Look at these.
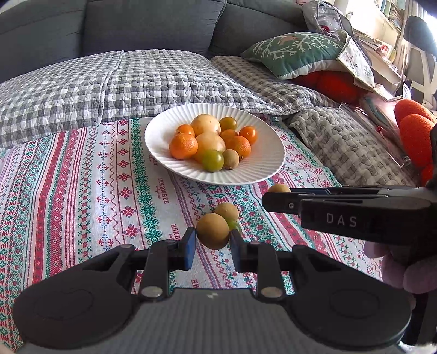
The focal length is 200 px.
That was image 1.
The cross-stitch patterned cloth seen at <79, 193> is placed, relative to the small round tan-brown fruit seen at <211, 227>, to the left in this shot.
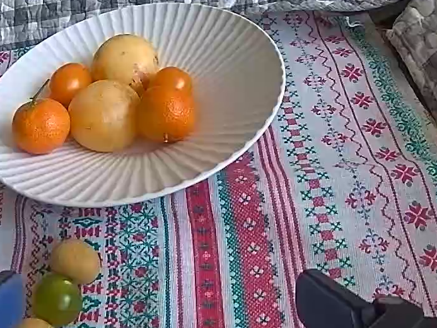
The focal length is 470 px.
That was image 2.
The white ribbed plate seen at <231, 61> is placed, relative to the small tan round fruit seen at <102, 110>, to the right in this shot.
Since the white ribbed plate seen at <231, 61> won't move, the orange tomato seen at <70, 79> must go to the right in the image to meet it.
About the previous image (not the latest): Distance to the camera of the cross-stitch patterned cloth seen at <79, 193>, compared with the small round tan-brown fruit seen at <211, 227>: farther.
